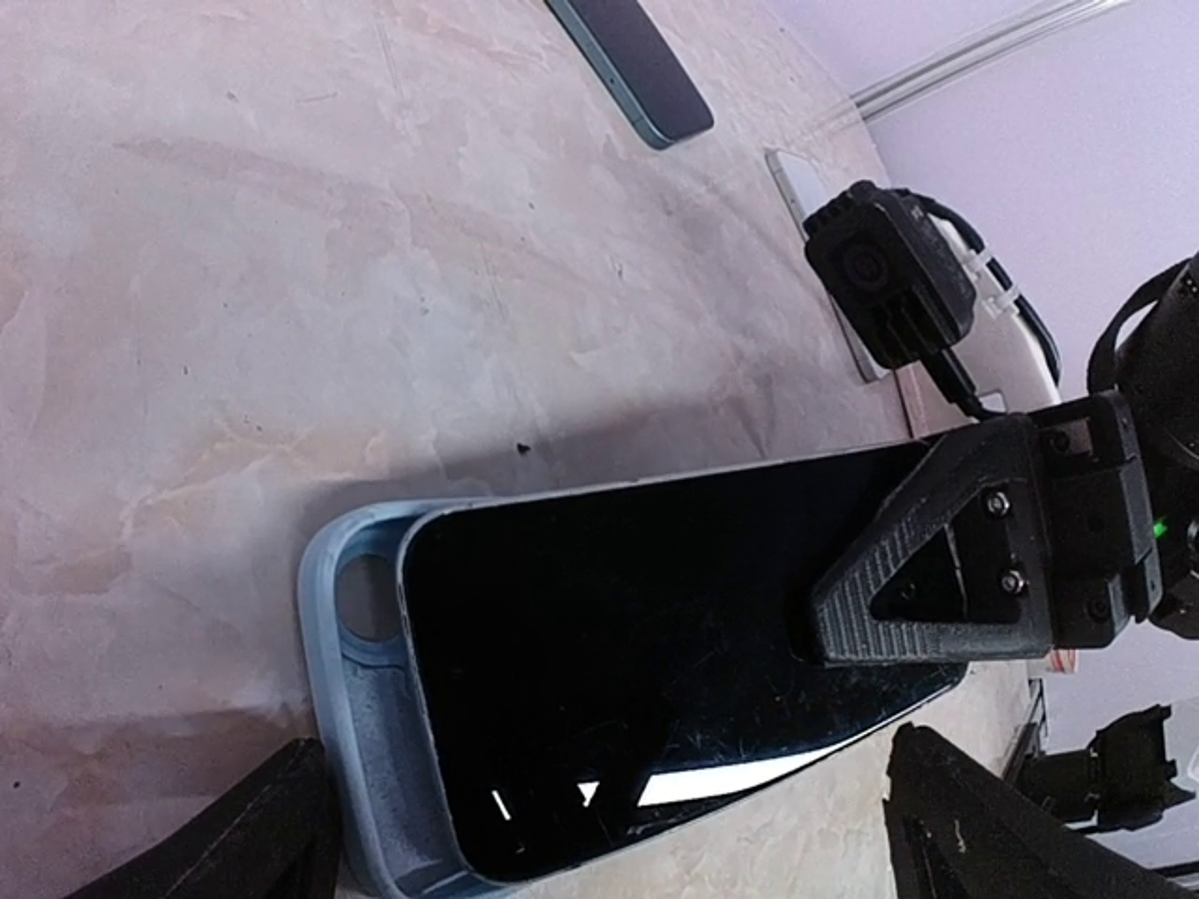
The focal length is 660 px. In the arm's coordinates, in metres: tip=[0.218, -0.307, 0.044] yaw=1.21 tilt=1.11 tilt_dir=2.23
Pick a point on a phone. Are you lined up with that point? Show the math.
Phone: at (613, 32)
Going straight down, the gripper lands at: (542, 774)
Error right in the picture ≈ 0.037 m
Error up in the picture ≈ 0.267 m
Picture right, in the arm's axes = (cos(yaw), sin(yaw)) = (cos(1.21), sin(1.21)) = (0.353, 0.936)
Picture up, in the arm's axes = (-sin(yaw), cos(yaw)) = (-0.936, 0.353)
Move = error right × picture right + error up × picture up = 0.037 × (0.353, 0.936) + 0.267 × (-0.936, 0.353) = (-0.237, 0.129) m
Target = tip + move = (0.218, -0.307) + (-0.237, 0.129) = (-0.019, -0.178) m
Length of the move = √((-0.237)² + 0.129²) = 0.270 m
Lined up (within 0.02 m)? 0.270 ≥ 0.02, so no
